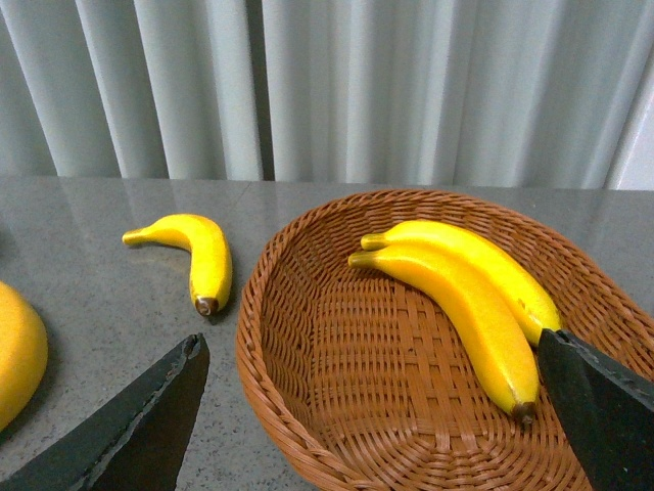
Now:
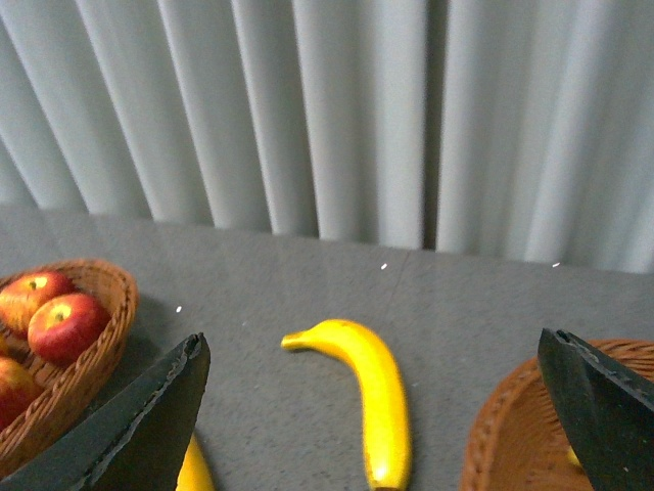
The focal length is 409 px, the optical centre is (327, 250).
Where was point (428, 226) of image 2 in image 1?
[267, 160]
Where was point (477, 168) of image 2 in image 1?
[300, 101]
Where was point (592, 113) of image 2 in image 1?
[378, 53]
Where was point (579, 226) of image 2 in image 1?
[384, 152]
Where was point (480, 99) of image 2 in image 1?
[295, 39]
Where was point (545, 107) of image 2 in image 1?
[345, 49]
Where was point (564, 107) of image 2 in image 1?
[357, 47]
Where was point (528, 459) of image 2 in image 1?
[322, 275]
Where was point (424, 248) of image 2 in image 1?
[265, 179]
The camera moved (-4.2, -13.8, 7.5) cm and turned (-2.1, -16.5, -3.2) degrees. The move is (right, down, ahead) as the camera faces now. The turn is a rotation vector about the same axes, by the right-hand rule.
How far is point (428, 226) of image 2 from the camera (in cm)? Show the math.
In image 1: (267, 160)
Lens distortion: small
With the camera's turn undone = (267, 160) rotated by (2.1, 16.5, 3.2) degrees = (391, 144)
Parallax in y = 144 − 226 = -82 px
Pixels from centre = 144 − 250 = -106 px
Depth = (focal length × move down − pixels from centre × move ahead) / parallax = (409 × (-13.8) − (-106) × 7.5) / (-82) = (-5644.2 − (-795)) / (-82) = -4849.2 / (-82) = 59.1 cm
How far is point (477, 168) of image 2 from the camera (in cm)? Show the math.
In image 1: (300, 101)
Lens distortion: small
With the camera's turn undone = (300, 101) rotated by (2.1, 16.5, 3.2) degrees = (429, 82)
Parallax in y = 82 − 168 = -86 px
Pixels from centre = 82 − 250 = -168 px
Depth = (focal length × move down − pixels from centre × move ahead) / parallax = (409 × (-13.8) − (-168) × 7.5) / (-86) = (-5644.2 − (-1260)) / (-86) = -4384.2 / (-86) = 51.0 cm
